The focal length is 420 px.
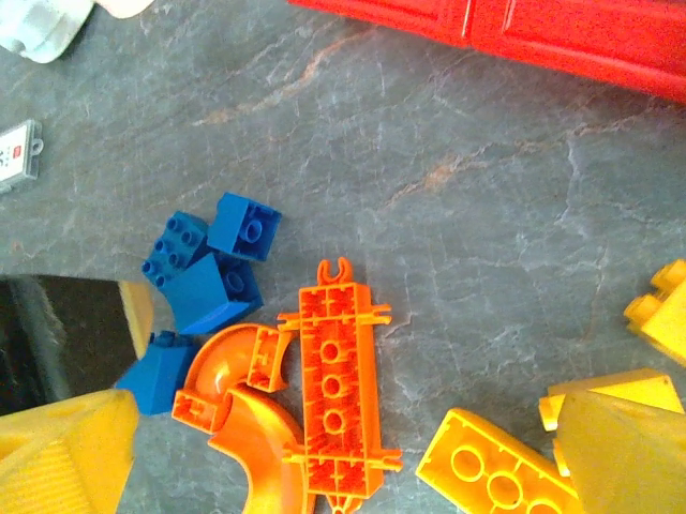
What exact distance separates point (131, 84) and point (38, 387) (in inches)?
10.73

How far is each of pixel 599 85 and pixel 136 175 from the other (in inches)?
11.98

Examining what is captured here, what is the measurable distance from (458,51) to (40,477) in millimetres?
238

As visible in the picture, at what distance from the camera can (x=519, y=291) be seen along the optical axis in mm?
191

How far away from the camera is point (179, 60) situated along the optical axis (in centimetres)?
31.7

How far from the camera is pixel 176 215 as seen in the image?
0.265m

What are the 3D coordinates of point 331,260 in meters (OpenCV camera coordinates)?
(-0.009, 0.004, 0.235)

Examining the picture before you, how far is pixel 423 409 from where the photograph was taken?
20.0 cm

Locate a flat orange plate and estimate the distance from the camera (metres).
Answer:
(333, 391), 0.201 metres

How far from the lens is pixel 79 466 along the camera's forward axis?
75 millimetres

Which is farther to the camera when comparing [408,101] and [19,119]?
[19,119]

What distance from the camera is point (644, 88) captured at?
6.21 inches

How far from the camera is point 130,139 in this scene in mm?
327

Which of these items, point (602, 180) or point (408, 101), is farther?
point (408, 101)

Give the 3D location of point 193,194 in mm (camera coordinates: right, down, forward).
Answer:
(-106, -41, 288)

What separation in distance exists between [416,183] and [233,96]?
0.150 metres

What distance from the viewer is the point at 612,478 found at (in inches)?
3.00

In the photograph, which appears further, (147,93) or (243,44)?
(147,93)
